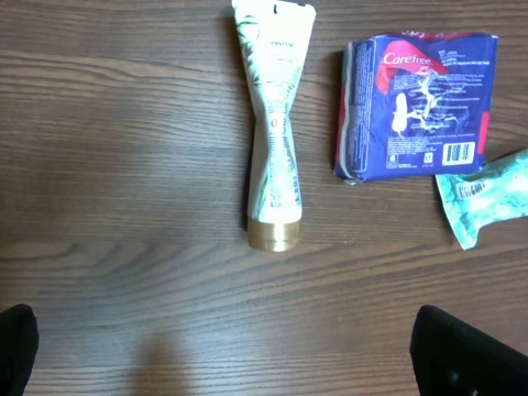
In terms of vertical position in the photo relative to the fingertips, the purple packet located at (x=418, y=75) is further up.
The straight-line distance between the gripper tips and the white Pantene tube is 26.4 cm.
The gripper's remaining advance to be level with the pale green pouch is 25.2 cm.
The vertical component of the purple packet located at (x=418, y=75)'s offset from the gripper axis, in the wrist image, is 3.6 cm up.
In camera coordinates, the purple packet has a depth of 28.9 cm.
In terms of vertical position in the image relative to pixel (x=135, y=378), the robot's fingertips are further up.
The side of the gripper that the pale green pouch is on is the right.
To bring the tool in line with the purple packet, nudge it right.
